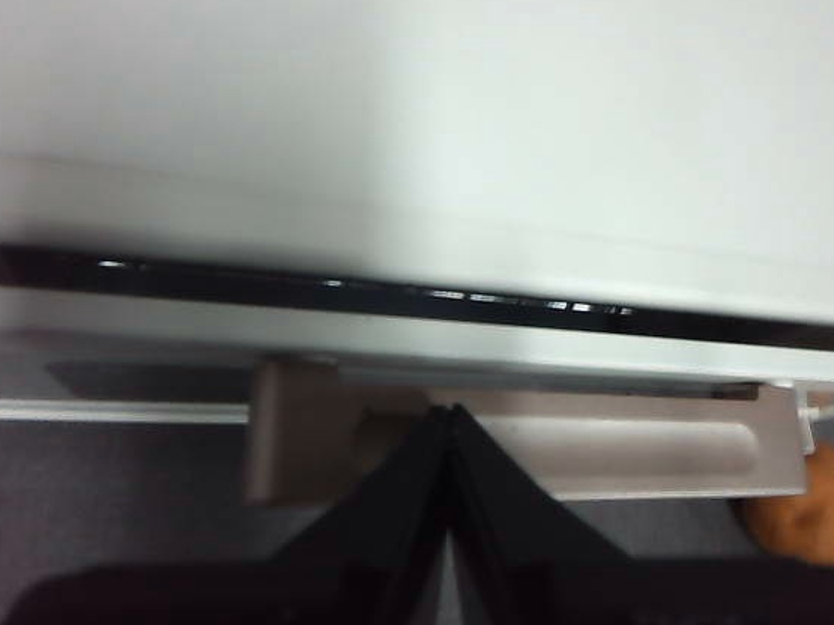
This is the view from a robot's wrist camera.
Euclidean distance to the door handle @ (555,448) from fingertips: 0.033 metres
